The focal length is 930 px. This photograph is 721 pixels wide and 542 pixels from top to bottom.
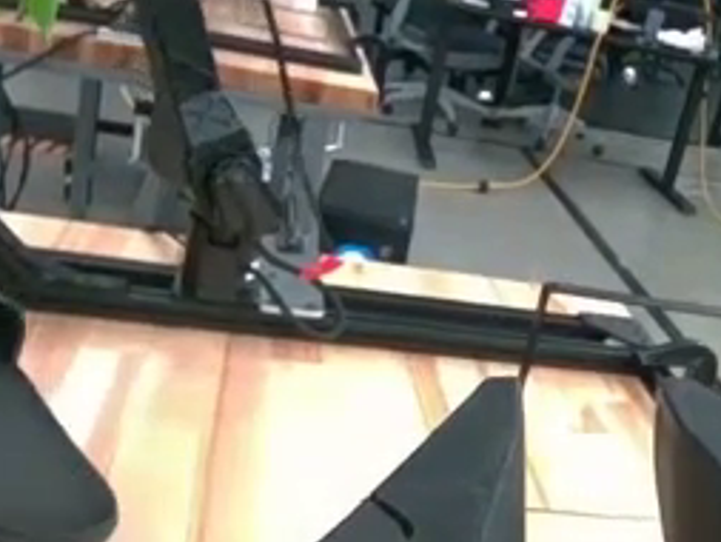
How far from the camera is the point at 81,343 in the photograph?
70.2cm

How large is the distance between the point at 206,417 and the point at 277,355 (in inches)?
4.20

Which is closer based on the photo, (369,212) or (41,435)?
(41,435)

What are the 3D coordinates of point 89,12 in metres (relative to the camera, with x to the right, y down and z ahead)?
(-0.461, -0.450, 1.712)

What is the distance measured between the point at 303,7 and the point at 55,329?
1892 mm

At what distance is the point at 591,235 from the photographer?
155.86 inches

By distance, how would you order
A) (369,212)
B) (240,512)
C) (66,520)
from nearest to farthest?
(66,520) → (240,512) → (369,212)

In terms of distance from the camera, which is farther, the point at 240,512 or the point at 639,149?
the point at 639,149

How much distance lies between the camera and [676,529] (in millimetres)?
94

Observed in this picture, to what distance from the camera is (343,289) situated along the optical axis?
82.3cm

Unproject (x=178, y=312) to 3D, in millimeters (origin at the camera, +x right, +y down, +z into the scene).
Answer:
(-136, 31, 748)

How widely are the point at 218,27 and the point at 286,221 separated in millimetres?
1326

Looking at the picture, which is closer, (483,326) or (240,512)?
(240,512)

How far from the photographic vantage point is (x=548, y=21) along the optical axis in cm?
428.8

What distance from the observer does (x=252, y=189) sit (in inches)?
28.02

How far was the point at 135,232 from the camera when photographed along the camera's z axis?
2.882 feet

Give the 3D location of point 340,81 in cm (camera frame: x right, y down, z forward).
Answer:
(-3.1, -34.8, 173.0)

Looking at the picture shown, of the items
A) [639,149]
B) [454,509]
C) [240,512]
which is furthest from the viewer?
[639,149]

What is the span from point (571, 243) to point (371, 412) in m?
3.25

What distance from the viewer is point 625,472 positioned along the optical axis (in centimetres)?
64.8

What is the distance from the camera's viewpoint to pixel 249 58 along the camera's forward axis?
1.77 metres

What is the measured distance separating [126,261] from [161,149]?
0.435ft

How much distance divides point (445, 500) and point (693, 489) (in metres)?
0.03
